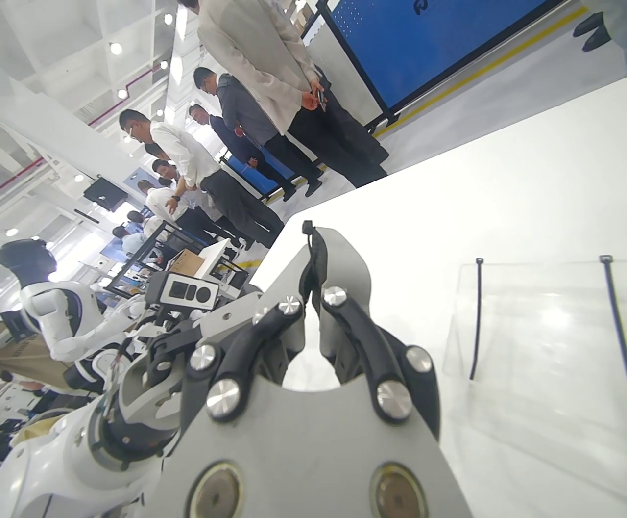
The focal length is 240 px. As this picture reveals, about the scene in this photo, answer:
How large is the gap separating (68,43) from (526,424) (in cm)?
459.3

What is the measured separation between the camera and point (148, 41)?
3.22m

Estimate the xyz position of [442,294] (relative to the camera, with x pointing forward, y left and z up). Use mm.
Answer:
(233, -130, -48)

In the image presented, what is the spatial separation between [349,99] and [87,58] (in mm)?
3561

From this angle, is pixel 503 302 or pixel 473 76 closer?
pixel 503 302

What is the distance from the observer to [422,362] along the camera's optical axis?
0.07m

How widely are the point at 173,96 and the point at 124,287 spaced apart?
12.583 feet

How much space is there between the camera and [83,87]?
3001 mm

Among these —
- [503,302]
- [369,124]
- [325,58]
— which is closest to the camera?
[503,302]

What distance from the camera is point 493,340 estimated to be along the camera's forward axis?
7.17 inches

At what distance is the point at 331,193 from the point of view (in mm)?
2114

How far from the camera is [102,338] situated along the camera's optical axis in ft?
3.82

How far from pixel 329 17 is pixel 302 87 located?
117.0cm

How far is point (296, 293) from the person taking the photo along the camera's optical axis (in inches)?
3.53

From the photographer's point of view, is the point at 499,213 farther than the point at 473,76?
No

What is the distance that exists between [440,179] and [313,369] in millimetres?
325

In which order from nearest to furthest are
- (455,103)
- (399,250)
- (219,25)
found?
(399,250) < (219,25) < (455,103)

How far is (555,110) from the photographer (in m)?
0.26

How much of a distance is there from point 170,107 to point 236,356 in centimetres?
580.1

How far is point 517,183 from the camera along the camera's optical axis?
24.4 cm

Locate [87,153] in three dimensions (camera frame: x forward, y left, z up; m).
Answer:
(2.873, 3.083, 1.259)

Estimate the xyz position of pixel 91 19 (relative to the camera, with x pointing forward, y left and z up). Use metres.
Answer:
(2.558, 2.763, 2.761)

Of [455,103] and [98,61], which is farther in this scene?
[98,61]
